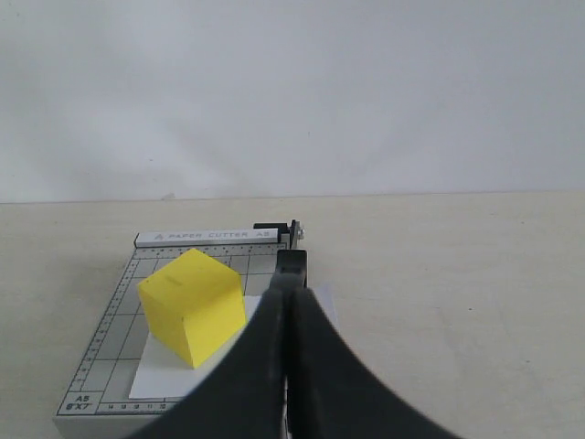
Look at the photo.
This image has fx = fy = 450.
How broad is the cube at (192, 305)? Answer: 9.0 cm
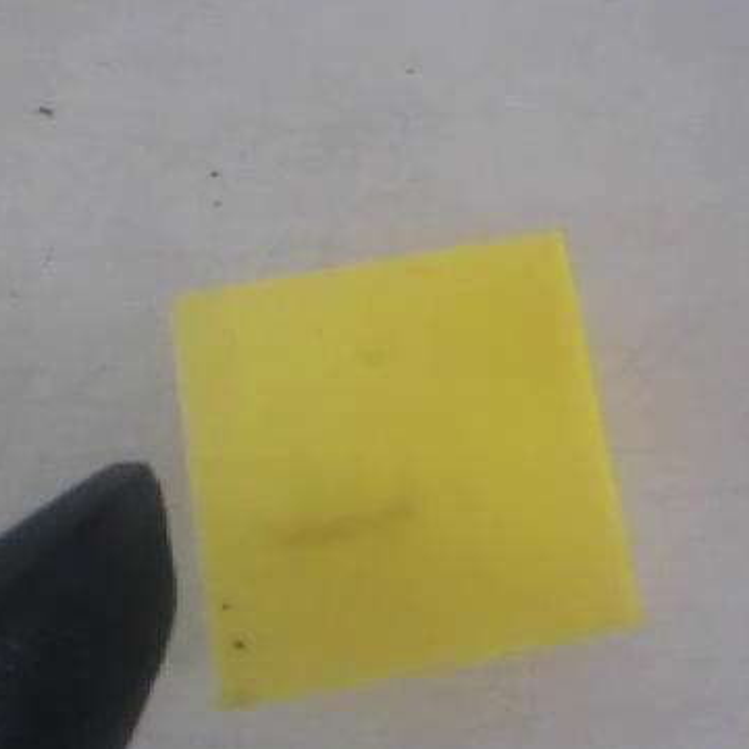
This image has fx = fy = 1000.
How broad is the yellow cube at (400, 465)? Answer: 6.2 cm
